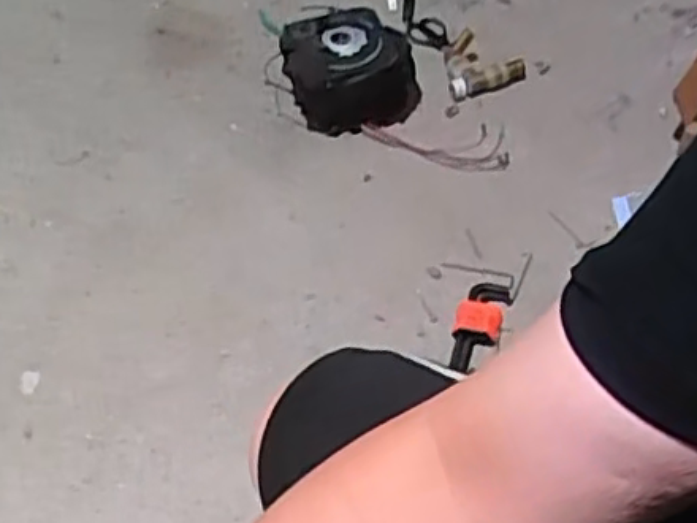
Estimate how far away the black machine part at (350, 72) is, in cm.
134.4
